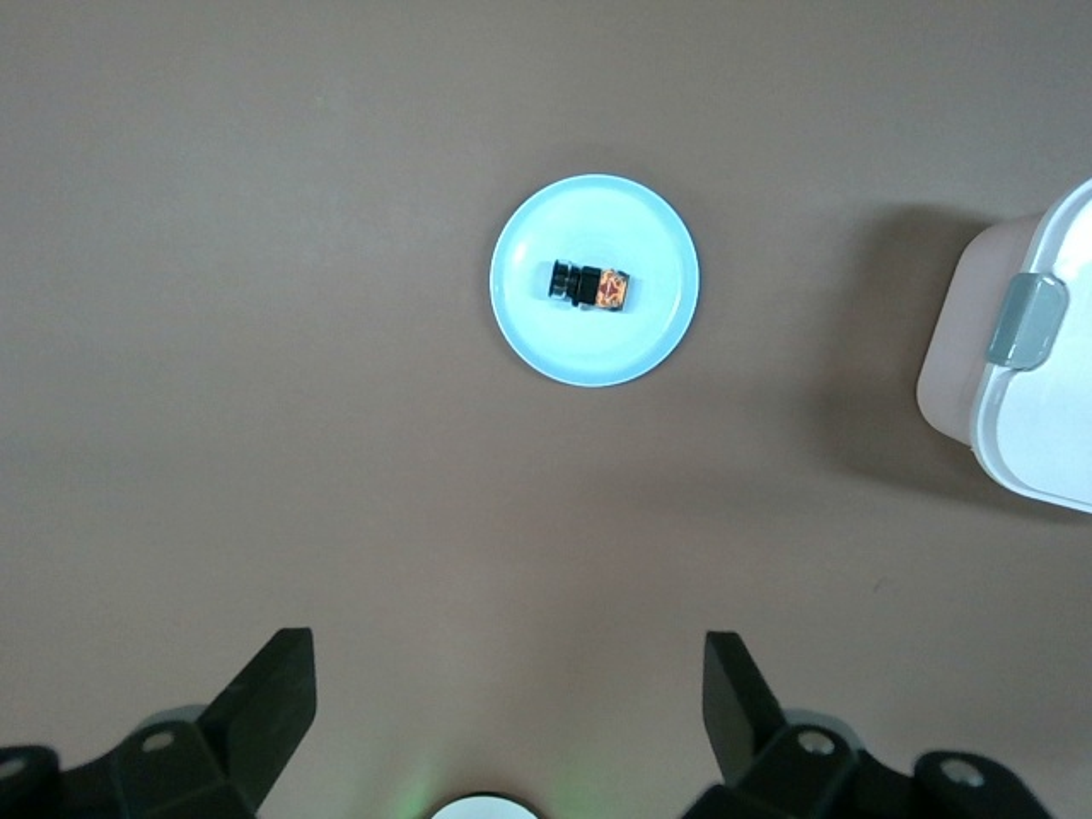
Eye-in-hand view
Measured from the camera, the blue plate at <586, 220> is 23 in away.
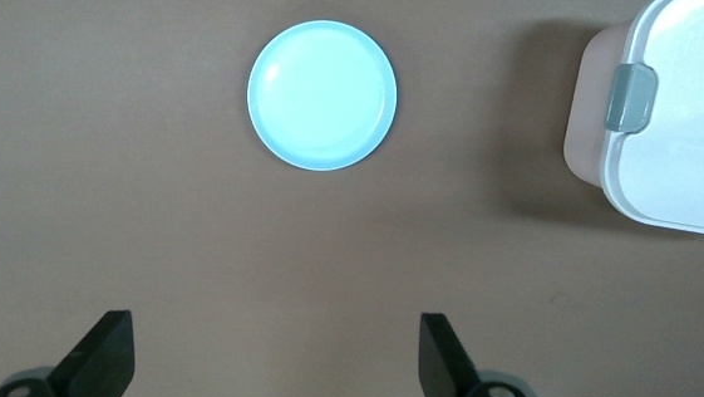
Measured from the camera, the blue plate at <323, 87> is 24 in away.
